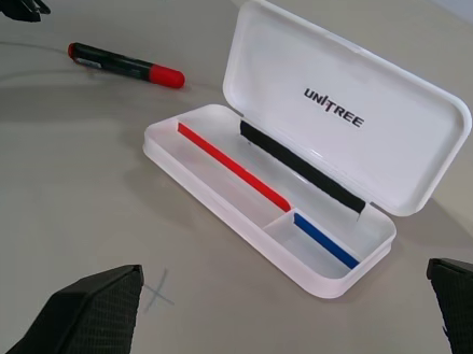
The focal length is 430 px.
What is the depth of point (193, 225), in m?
0.276
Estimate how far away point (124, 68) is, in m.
0.399
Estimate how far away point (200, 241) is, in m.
0.267
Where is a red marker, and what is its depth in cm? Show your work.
Position in the image: (125, 66)
Edge pixels: (68, 50), (184, 83)
Apparent span = sqrt((184 - 68)^2 + (83 - 50)^2) = 121 px
Physical span: about 11.5 cm
Depth = focal length * physical span / apparent span = 430 * 11.5 / 121 = 40.9 cm
